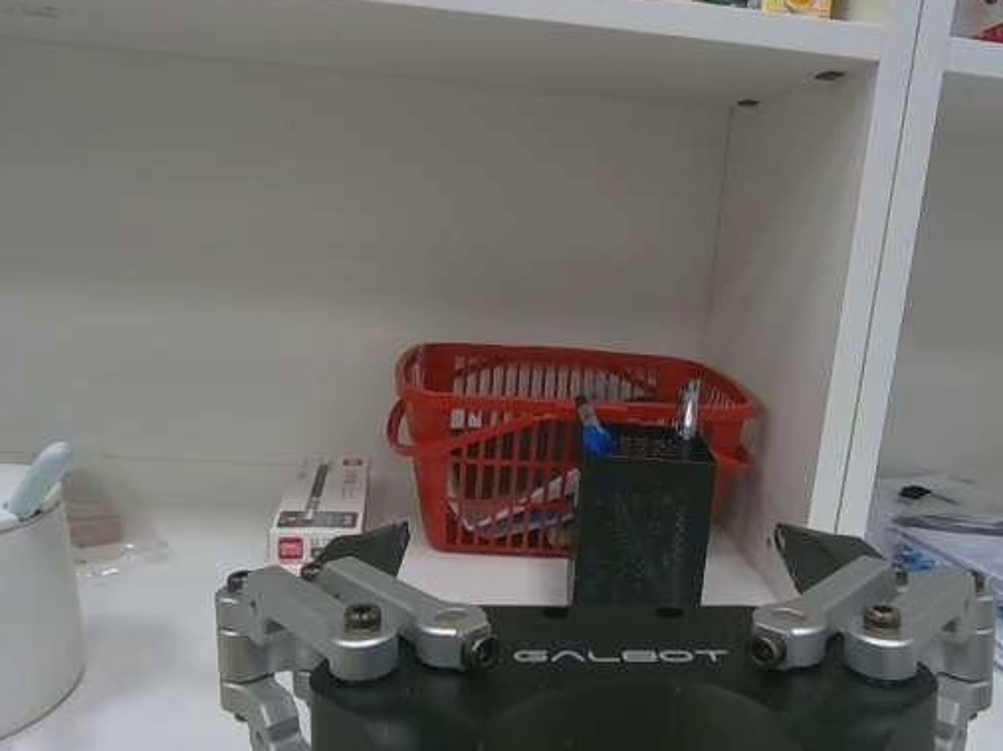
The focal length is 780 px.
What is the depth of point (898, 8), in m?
0.409
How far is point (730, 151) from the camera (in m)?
0.645
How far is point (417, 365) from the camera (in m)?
0.604
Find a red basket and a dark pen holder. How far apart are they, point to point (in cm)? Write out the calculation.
Red basket: pixel (488, 409), depth: about 48.5 cm
Dark pen holder: pixel (641, 522), depth: about 41.6 cm
Offset in the image plane: about 10.4 cm
Depth offset = 48.5 - 41.6 = 6.9 cm
Total distance = sqrt(offset in the image plane^2 + depth offset^2) = sqrt(10.4^2 + 6.9^2) = 12.5 cm
